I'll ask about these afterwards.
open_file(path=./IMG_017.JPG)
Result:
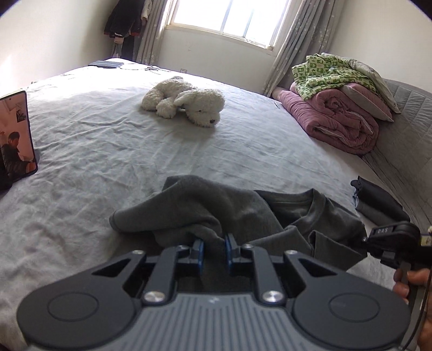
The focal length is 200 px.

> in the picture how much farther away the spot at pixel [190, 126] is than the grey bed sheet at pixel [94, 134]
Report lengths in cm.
Approx. 16.7 cm.
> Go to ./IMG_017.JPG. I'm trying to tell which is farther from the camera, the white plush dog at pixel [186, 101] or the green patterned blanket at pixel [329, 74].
The green patterned blanket.
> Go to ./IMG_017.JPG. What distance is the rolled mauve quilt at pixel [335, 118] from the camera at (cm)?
Approx. 89.5 cm.
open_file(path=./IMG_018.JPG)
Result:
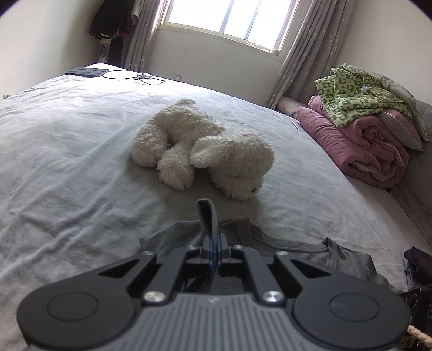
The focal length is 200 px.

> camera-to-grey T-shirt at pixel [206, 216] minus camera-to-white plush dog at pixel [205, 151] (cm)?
Approx. -14.0 cm.
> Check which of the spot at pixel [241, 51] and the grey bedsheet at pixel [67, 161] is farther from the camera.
The spot at pixel [241, 51].
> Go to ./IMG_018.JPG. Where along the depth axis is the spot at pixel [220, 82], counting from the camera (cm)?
Approx. 200.4 cm.
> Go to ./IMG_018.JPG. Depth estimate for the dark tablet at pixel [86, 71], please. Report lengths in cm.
Approx. 86.7 cm.
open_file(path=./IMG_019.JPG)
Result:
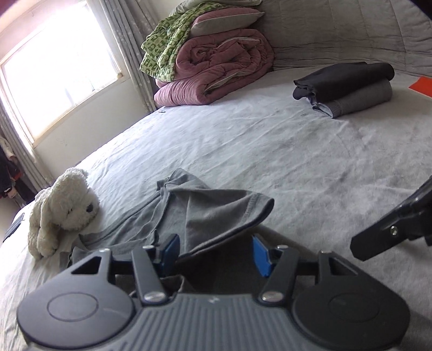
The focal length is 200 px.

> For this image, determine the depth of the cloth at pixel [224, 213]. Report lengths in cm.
Approx. 17.5 cm.
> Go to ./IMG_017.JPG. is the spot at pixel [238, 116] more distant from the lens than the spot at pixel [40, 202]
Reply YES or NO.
YES.
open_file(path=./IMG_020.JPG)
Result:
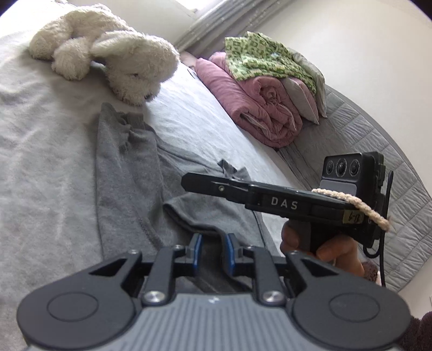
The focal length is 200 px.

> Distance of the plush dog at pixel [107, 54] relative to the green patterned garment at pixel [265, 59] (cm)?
Approx. 93.1 cm.
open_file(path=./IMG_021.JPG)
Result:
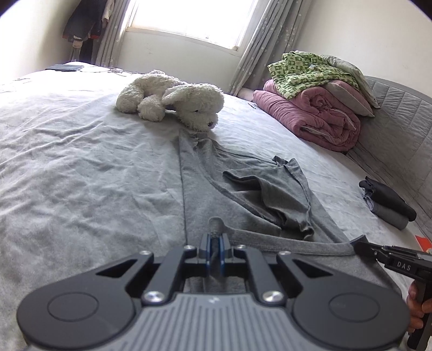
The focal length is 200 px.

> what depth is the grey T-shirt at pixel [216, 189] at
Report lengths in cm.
Approx. 26.9 cm.
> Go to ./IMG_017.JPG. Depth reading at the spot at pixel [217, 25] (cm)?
Approx. 191.3 cm.
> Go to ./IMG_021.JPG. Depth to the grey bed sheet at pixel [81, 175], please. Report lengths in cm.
Approx. 20.6 cm.
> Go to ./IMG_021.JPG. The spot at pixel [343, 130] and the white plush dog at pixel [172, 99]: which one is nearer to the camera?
The white plush dog at pixel [172, 99].
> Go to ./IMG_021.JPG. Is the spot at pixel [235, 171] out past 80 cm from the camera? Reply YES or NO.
NO.
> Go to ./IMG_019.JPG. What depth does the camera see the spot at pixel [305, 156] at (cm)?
Approx. 25.8 cm.
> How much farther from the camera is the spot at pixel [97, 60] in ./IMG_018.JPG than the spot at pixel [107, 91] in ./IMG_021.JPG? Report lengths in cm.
105.7 cm.
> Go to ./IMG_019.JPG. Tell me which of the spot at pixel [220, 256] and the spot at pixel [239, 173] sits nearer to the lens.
The spot at pixel [220, 256].
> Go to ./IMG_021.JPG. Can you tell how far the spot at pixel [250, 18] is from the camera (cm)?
Approx. 172.9 cm.
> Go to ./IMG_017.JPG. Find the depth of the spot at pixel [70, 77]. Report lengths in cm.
Approx. 78.3 cm.
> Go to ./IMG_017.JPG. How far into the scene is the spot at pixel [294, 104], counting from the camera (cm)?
Approx. 109.6 cm.
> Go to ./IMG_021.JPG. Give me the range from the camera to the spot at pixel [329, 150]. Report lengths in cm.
Approx. 95.1 cm.
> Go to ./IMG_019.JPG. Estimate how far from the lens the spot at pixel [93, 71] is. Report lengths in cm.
Approx. 178.5 cm.
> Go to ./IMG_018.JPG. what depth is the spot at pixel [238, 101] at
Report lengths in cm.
Approx. 110.3 cm.
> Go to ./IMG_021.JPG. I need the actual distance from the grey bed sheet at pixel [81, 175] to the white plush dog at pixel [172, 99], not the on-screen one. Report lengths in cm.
Approx. 28.6 cm.
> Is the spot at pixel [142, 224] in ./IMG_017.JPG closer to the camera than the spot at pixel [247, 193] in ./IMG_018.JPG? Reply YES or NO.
YES.
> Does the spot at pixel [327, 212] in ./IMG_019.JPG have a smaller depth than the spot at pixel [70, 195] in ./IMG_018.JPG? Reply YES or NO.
YES.
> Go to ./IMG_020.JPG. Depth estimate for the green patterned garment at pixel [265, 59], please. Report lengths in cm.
Approx. 87.2 cm.
